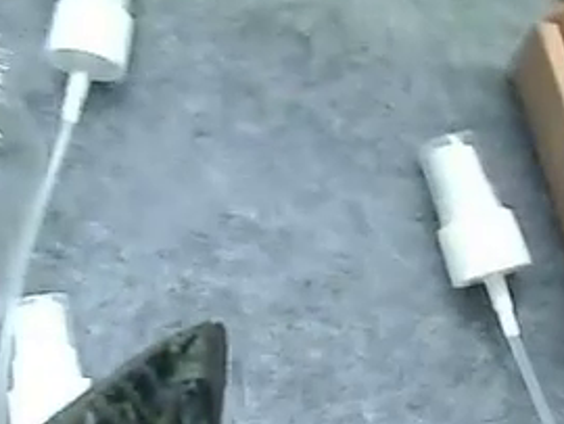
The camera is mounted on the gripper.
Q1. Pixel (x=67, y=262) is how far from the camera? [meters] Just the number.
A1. 0.275

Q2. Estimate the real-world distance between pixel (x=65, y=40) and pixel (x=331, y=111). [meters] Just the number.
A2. 0.079

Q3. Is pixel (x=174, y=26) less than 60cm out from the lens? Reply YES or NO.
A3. YES

